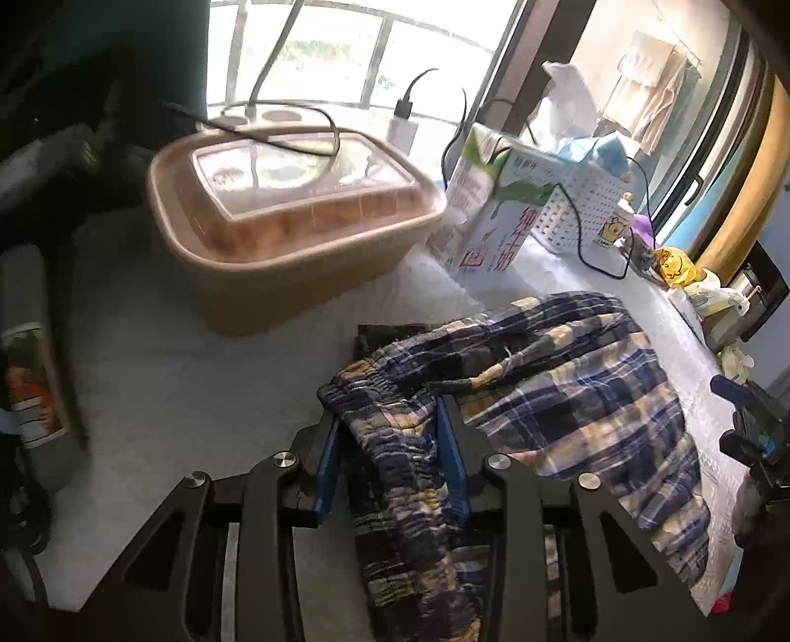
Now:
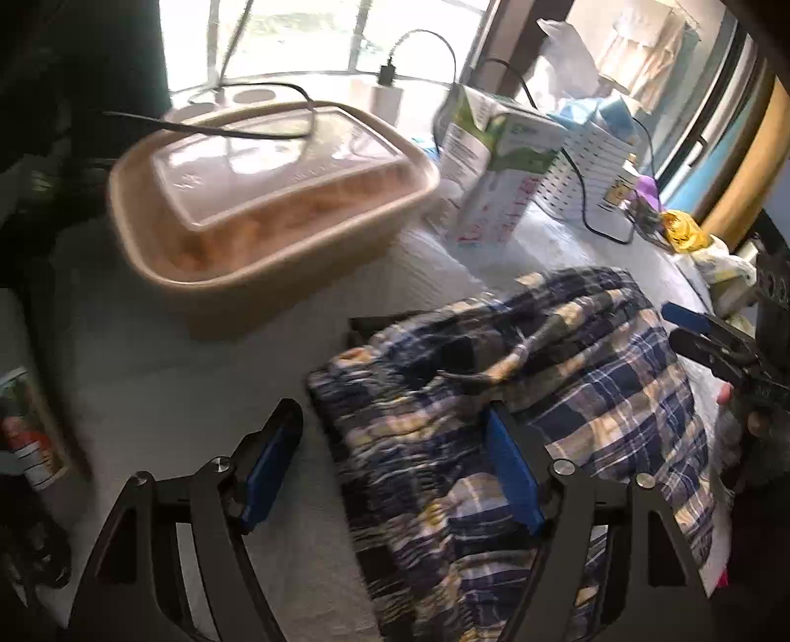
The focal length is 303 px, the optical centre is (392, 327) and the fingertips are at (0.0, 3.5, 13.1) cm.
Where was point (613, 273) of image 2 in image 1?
[605, 298]
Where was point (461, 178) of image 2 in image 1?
[466, 206]
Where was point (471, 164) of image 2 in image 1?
[476, 193]
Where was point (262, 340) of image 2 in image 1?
[274, 334]
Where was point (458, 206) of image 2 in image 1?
[462, 233]
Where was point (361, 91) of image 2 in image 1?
[380, 123]
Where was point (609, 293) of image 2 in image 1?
[600, 317]
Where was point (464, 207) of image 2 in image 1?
[467, 234]
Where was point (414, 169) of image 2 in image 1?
[425, 195]
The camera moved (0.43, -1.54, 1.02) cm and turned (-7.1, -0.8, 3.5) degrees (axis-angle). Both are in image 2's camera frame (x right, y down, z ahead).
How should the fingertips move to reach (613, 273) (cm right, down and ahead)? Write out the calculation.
Match in image 1: (605, 298)
Lens distortion: too large to triangulate
Depth ≈ 15.7 cm
Right of the camera ≈ 14.4 cm
Down from the camera ≈ -3.5 cm
Offset = (right, down, depth) - fingertips = (14.4, -3.5, 15.7) - (0.0, 3.5, 13.1) = (14.4, -7.0, 2.6) cm
Would the fingertips close on that exact spot? no
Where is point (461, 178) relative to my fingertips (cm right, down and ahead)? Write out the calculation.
Match in image 1: (466, 206)
Lens distortion: too large to triangulate
Depth ≈ 16.4 cm
Right of the camera ≈ 4.2 cm
Down from the camera ≈ -9.0 cm
Offset = (right, down, depth) - fingertips = (4.2, -9.0, 16.4) - (0.0, 3.5, 13.1) = (4.2, -12.5, 3.3) cm
Would the fingertips close on that exact spot? no
